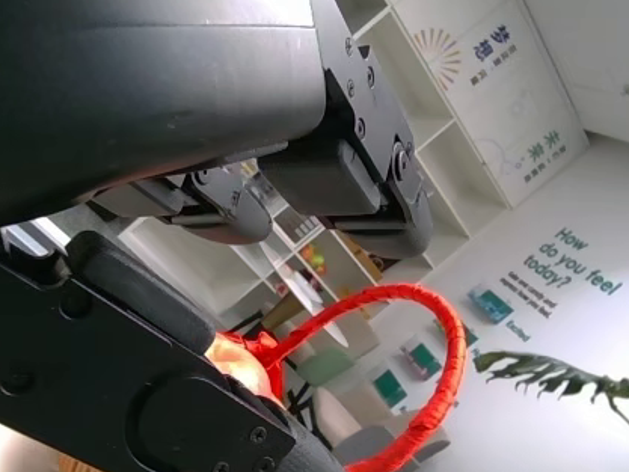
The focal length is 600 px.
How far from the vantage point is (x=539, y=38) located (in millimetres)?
3853

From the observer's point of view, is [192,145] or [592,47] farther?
[592,47]

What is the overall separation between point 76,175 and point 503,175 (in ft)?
13.91

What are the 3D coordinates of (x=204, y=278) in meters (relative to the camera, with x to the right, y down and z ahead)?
(-0.735, 0.286, 4.001)

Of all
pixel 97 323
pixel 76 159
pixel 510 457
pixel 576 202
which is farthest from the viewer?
pixel 576 202

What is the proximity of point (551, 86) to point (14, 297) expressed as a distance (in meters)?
4.31

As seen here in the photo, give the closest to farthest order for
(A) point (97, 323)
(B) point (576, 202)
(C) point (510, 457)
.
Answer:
(A) point (97, 323) → (C) point (510, 457) → (B) point (576, 202)

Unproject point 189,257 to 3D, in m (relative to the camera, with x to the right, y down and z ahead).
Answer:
(-0.821, 0.143, 3.940)

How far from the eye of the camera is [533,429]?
287.7 cm

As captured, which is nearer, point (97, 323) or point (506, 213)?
point (97, 323)

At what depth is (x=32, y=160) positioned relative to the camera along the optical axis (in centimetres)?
6.2

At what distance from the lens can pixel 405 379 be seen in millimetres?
3680

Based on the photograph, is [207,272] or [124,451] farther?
[207,272]

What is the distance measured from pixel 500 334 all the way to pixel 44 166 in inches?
141.91

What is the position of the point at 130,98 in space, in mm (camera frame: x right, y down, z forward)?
(-20, -15, 67)

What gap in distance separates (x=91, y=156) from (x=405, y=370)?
12.533 feet

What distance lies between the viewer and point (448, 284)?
13.151 feet

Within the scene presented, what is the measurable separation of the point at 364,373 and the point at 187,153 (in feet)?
12.85

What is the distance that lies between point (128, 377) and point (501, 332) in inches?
140.83

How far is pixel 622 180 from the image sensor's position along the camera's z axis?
12.024 ft

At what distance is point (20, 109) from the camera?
0.06 meters

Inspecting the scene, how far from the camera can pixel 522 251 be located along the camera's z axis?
12.430 ft

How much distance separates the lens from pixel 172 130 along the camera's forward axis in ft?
0.24
